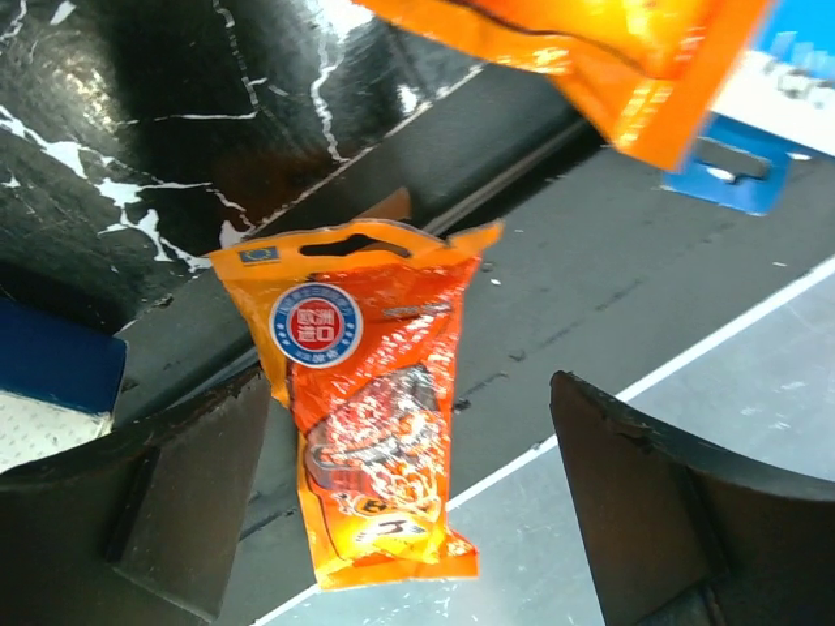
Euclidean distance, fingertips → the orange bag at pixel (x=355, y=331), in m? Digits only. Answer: 0.023
